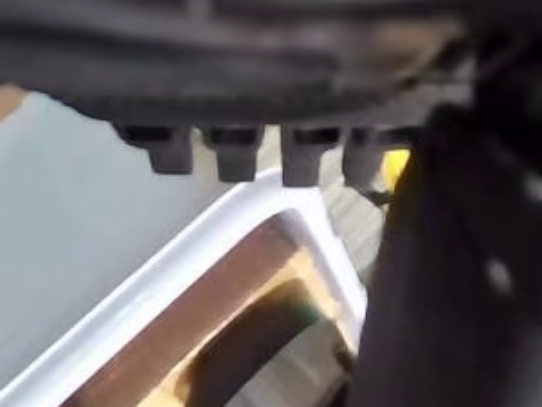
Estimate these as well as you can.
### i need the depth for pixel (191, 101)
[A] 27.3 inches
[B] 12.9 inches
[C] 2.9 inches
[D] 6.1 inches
[C]

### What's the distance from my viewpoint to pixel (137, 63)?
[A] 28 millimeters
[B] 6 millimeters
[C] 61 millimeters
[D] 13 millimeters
[C]

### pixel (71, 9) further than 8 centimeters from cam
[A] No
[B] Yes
[A]

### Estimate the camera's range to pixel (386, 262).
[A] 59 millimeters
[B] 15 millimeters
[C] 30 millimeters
[A]

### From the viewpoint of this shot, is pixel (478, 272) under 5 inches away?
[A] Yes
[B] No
[A]

